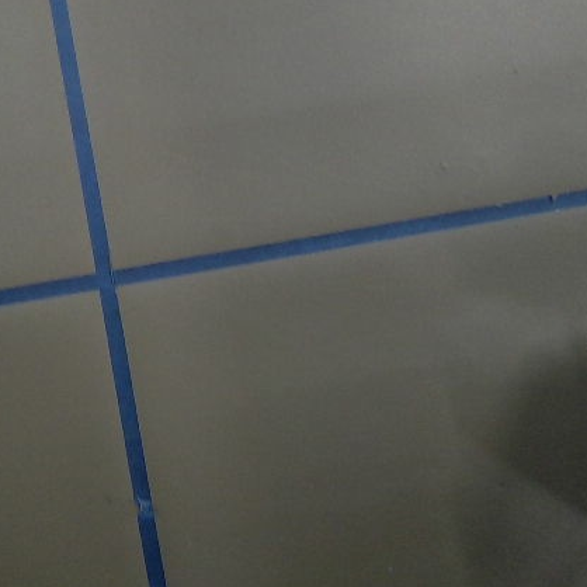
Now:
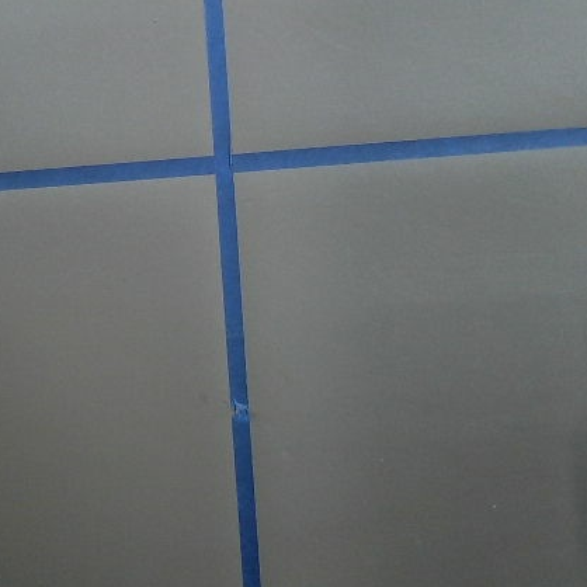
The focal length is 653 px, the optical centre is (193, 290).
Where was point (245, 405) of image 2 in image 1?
[148, 502]
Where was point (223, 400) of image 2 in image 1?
[128, 500]
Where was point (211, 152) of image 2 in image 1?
[93, 270]
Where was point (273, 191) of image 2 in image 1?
[153, 300]
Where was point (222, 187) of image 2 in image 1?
[106, 301]
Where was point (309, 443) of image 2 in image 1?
[213, 531]
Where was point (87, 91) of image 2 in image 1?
out of view
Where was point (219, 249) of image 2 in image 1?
[110, 358]
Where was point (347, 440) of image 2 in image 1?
[248, 524]
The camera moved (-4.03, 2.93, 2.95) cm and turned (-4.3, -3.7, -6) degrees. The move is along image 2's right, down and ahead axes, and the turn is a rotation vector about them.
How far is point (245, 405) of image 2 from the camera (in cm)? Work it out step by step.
In image 1: (148, 502)
Lens distortion: small
Corrected for the turn = (148, 502) rotated by (4.3, 3.7, 6) degrees = (172, 445)
Disparity in x = 172 − 245 = -73 px
Pixels from centre = 172 − 193 = -21 px
Depth = (focal length × move right − pixels from centre × move ahead) ÷ disparity = (653 × (-4.03) − (-21) × 2.95) ÷ (-73) = (-2631.59 − (-61.95)) ÷ (-73) = -2569.64 ÷ (-73) = 35.2 cm
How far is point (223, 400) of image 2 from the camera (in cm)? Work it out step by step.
In image 1: (128, 500)
Lens distortion: small
Corrected for the turn = (128, 500) rotated by (4.3, 3.7, 6) degrees = (153, 441)
Disparity in x = 153 − 223 = -70 px
Pixels from centre = 153 − 193 = -40 px
Depth = (focal length × move right − pixels from centre × move ahead) ÷ disparity = (653 × (-4.03) − (-40) × 2.95) ÷ (-70) = (-2631.59 − (-118)) ÷ (-70) = -2513.59 ÷ (-70) = 35.9 cm
